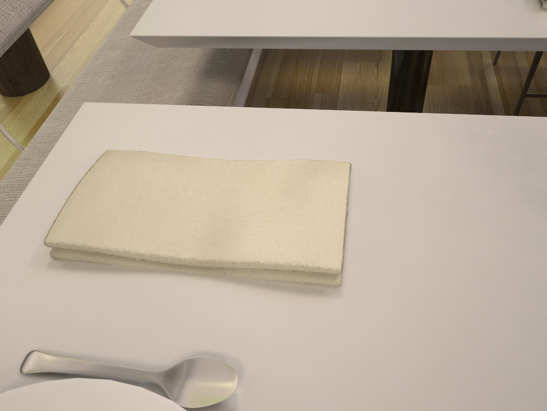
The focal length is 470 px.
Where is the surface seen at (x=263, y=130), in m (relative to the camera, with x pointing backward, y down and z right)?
(-0.55, -0.06, -0.01)

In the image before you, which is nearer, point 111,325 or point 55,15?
point 111,325

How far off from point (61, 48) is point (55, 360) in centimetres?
217

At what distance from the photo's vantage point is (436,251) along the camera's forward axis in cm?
42

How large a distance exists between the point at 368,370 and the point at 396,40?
469 mm

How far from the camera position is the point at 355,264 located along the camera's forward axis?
415 mm

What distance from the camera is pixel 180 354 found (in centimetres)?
38

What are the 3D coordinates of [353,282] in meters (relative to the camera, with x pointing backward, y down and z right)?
(-0.40, 0.08, 0.07)

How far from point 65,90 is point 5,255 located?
1713 millimetres

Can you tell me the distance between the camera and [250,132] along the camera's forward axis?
1.79 ft

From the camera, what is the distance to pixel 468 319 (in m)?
0.37

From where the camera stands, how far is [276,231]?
419mm

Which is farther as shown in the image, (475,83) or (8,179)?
(475,83)

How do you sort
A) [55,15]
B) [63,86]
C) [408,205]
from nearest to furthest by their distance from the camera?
[408,205], [63,86], [55,15]

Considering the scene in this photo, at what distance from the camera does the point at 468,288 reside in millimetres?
390

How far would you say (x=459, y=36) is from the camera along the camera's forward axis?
638 millimetres

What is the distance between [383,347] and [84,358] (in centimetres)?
24

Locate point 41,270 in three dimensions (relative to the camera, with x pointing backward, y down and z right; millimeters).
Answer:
(-443, 79, -217)

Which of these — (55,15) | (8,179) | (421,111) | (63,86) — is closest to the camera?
(8,179)

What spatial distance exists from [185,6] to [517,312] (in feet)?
2.12

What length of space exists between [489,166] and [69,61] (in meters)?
2.09

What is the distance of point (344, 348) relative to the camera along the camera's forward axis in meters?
0.37

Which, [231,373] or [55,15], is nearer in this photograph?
[231,373]
